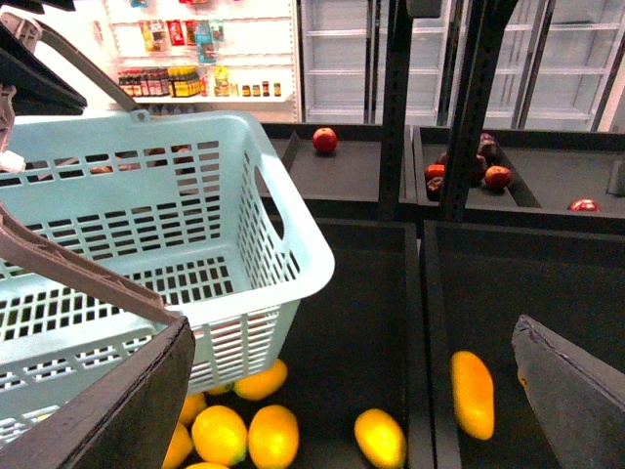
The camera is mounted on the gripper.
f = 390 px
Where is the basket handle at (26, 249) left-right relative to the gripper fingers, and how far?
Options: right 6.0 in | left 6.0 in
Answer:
left 6.0 in
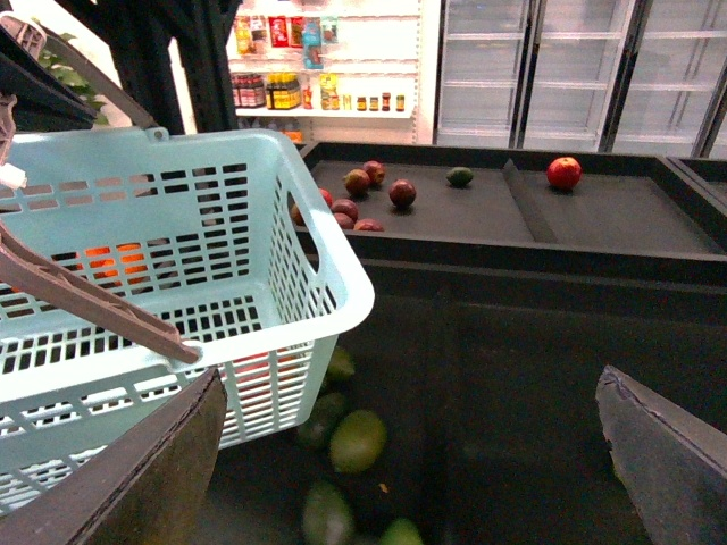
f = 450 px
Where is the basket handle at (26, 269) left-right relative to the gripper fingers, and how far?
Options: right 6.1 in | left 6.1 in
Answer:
left 6.1 in
